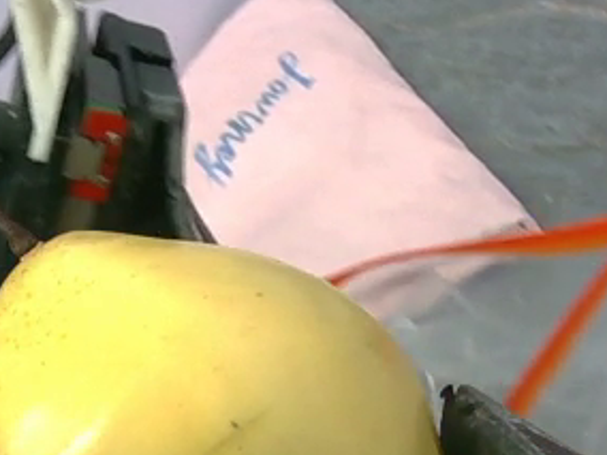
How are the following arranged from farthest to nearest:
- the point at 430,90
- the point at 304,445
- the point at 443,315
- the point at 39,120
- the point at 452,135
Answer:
1. the point at 430,90
2. the point at 452,135
3. the point at 443,315
4. the point at 39,120
5. the point at 304,445

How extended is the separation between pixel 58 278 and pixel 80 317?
1.1 cm

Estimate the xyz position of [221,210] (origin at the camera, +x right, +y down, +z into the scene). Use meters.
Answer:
(-0.059, -0.011, 0.597)

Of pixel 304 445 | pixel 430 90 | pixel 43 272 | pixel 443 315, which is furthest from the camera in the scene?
pixel 430 90

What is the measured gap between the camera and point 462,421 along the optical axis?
0.442 ft

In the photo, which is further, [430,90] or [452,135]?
[430,90]

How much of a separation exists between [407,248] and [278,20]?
0.297 meters

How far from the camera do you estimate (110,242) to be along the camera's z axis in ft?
0.437

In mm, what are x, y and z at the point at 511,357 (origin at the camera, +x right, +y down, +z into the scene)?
(112, 71, 456)

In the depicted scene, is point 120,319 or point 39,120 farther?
point 39,120

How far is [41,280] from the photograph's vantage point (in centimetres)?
12.6

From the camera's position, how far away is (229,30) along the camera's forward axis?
0.754 meters

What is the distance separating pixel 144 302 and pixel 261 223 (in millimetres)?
449

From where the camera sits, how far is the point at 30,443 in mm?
106

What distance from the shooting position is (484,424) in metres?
0.127

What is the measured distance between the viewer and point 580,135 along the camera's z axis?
1.751ft

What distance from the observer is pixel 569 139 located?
0.536m

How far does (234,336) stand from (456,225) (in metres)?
0.396

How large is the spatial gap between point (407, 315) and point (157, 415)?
0.403 metres

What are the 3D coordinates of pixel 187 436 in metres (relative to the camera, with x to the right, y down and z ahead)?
(-0.015, 0.026, 0.102)

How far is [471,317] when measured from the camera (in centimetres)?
48.3

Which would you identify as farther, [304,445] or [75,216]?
[75,216]

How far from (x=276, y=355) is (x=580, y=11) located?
55.3 centimetres
